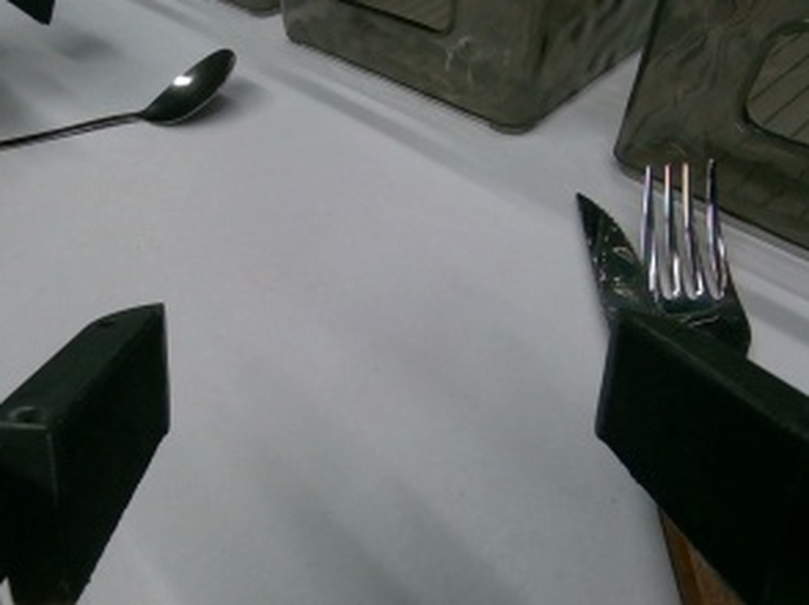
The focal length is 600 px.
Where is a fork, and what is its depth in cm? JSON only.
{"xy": [692, 287], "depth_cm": 17.4}
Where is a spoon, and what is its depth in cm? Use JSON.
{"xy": [188, 94], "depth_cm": 26.7}
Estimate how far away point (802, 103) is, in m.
0.222
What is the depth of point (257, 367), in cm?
17.7
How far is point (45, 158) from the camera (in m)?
0.270
